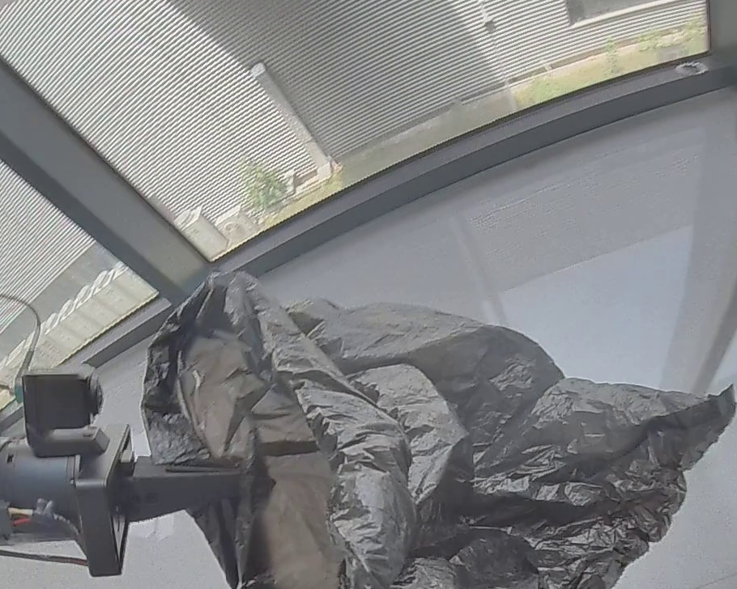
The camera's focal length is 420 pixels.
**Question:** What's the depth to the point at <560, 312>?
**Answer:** I'd say 61.3 centimeters.

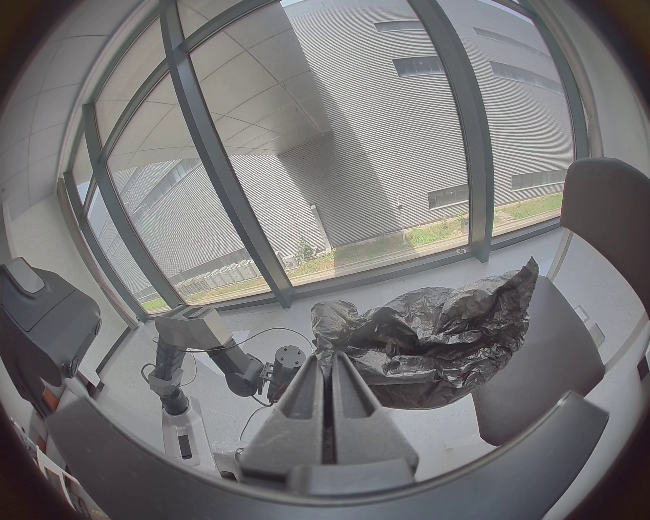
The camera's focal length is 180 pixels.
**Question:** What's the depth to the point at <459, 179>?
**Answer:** I'd say 78.0 centimeters.

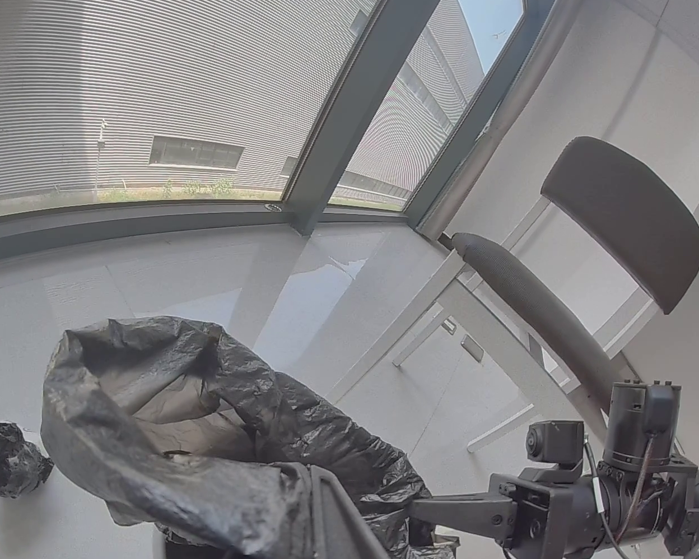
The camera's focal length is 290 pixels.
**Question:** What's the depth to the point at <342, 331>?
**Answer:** I'd say 80.4 centimeters.

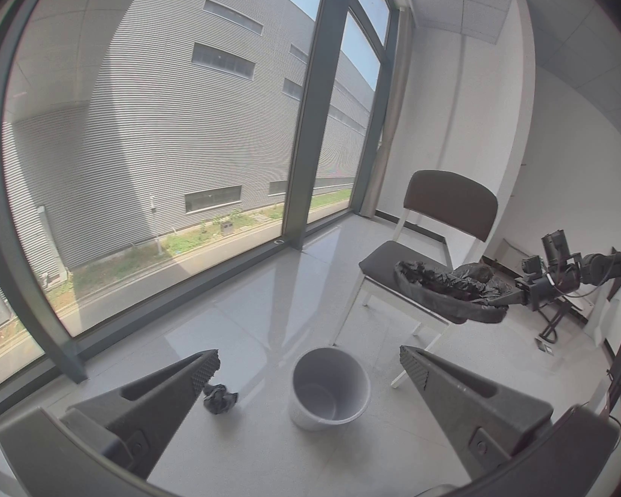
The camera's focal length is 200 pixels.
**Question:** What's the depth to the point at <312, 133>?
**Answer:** I'd say 102.8 centimeters.

